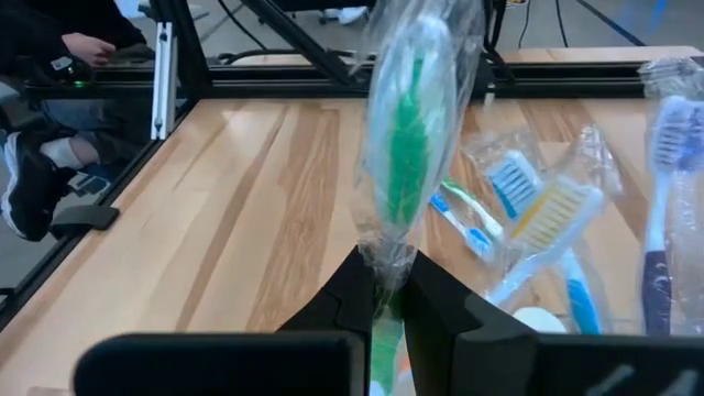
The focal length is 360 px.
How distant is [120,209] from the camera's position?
35.9cm

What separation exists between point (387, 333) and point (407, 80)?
6.3 centimetres

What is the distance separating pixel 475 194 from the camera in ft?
1.146

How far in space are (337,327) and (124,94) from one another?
0.615 m

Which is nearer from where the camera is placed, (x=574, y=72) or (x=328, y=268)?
(x=328, y=268)

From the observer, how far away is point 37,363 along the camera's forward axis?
0.807ft

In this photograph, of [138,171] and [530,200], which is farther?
[138,171]

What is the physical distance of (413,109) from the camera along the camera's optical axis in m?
0.075

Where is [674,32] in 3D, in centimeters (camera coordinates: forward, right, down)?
(284.2, 258.9, -133.3)

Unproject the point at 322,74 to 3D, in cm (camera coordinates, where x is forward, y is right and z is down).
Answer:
(49.8, -4.1, -17.4)

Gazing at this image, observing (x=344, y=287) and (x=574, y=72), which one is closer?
(x=344, y=287)

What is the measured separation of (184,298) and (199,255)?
42 mm

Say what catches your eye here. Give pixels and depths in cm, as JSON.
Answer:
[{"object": "wrapped green toothbrush", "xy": [409, 143], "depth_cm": 7.7}]

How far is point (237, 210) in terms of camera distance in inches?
13.75

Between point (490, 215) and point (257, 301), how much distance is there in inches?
8.50

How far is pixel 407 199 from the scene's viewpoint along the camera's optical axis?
0.268ft

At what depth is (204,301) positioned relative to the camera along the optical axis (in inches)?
10.85

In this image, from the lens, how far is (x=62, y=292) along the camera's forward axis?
0.288m
